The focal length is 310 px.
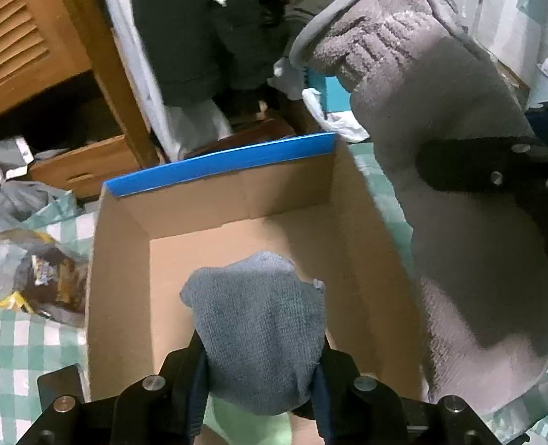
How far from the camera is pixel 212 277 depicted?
0.10 metres

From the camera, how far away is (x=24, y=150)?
63.1cm

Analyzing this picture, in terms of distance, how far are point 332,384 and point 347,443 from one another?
0.77 inches

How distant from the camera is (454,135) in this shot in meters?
0.10

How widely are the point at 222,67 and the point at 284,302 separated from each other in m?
0.52

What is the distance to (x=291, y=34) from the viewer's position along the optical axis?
0.46m

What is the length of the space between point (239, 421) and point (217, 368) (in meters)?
0.17

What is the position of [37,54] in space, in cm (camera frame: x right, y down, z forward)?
(-47.7, -36.6, 41.4)

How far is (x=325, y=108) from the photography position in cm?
51.8

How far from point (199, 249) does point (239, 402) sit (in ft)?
0.84

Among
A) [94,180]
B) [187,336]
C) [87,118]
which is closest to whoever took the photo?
[187,336]

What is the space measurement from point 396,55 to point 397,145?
1.41 inches

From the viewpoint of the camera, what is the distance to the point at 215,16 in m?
0.44

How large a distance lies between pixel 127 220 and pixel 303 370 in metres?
0.26

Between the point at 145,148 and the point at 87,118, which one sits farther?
the point at 87,118

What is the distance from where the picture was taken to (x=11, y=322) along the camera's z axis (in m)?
0.29

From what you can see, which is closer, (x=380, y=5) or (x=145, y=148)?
(x=380, y=5)

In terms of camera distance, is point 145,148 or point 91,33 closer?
point 91,33

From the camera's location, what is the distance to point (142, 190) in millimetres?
273

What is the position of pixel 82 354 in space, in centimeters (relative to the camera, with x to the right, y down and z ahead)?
(-22.3, 15.0, 27.9)

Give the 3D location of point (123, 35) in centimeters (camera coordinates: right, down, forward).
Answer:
(-28.4, -37.3, 45.8)

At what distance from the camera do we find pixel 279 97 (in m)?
0.81

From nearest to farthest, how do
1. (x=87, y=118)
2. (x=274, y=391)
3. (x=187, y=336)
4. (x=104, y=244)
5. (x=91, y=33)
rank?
(x=274, y=391)
(x=104, y=244)
(x=187, y=336)
(x=91, y=33)
(x=87, y=118)
